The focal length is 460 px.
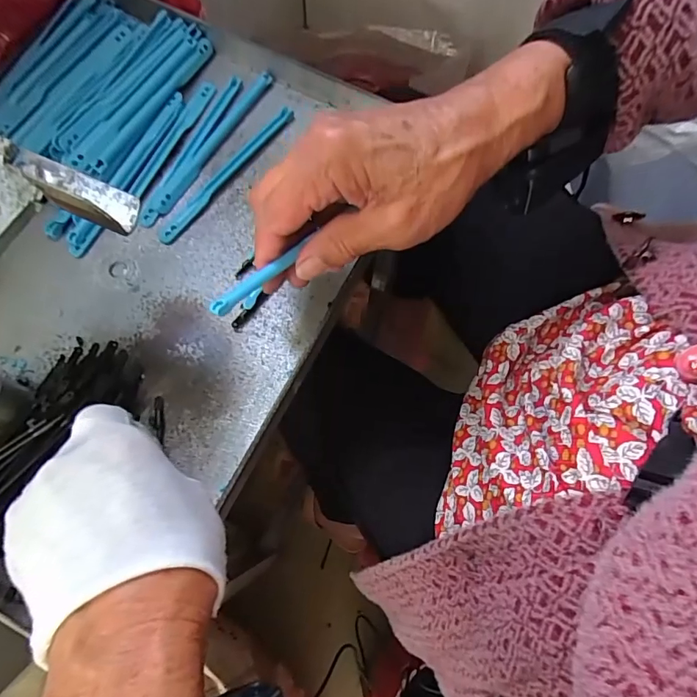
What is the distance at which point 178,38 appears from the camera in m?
0.379

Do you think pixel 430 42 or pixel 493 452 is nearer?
pixel 493 452

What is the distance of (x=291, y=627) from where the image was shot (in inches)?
32.02

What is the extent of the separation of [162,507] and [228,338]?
14.4 cm

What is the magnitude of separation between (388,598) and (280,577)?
0.554 meters

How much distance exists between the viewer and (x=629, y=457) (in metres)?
0.239

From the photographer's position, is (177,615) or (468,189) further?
(468,189)

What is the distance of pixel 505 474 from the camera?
0.954 ft

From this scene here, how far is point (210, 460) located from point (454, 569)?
0.180 m

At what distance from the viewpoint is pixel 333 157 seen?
22.4 cm

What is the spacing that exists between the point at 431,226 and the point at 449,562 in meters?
0.222

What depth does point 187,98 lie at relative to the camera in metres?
0.378

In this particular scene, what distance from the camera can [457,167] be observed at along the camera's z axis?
0.753 feet

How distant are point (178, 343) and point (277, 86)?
0.227 meters

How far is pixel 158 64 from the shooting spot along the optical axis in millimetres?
373

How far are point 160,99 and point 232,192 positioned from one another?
95mm

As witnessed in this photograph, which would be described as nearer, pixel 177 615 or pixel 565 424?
pixel 177 615

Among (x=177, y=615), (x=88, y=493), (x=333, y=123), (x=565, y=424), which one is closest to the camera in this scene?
(x=177, y=615)

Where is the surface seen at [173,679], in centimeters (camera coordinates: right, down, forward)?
(-6.0, 11.3, 15.0)

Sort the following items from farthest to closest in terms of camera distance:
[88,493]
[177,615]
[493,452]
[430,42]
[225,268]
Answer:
[430,42] → [225,268] → [493,452] → [88,493] → [177,615]

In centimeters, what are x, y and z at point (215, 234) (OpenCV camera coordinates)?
(-9.6, -8.1, 34.3)

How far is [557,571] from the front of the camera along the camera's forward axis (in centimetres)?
23.9

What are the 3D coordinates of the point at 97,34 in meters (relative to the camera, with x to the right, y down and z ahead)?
(-0.193, -0.240, 0.378)
